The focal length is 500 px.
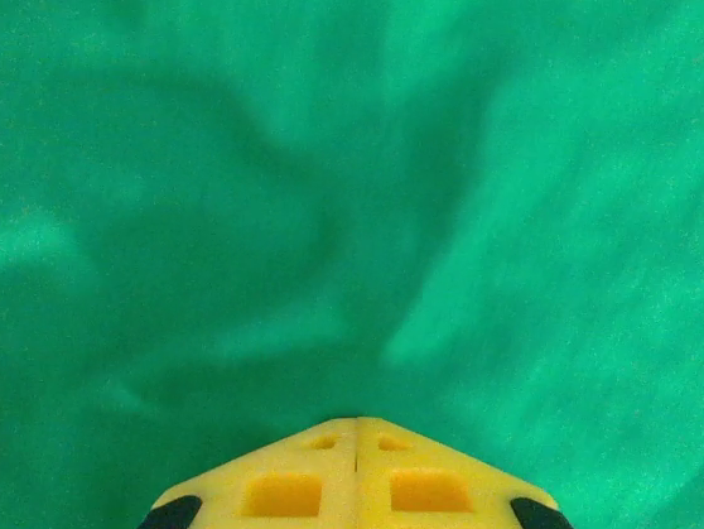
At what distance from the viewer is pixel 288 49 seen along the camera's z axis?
86mm

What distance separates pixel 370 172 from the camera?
0.091 m

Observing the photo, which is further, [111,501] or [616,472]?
[616,472]

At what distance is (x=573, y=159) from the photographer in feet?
0.331

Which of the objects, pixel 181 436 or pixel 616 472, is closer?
pixel 181 436

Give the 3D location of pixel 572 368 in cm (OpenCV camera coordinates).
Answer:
(4.6, 2.2, 10.4)

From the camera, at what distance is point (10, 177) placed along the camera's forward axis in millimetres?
78

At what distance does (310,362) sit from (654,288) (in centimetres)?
7.7

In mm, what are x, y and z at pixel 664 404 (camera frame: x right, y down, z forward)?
(70, 31, 110)

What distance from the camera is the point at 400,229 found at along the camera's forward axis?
93 millimetres

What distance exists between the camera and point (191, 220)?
0.277 ft

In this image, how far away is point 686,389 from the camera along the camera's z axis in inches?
4.39

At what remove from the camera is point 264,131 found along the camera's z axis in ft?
0.283

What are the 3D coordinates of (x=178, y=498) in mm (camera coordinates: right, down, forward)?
(-22, 30, 63)

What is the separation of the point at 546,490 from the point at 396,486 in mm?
50

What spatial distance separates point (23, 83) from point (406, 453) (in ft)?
0.276

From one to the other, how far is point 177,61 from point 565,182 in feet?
0.253

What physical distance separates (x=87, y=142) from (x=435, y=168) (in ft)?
0.200

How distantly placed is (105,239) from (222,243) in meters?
0.019

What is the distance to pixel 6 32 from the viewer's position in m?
0.077
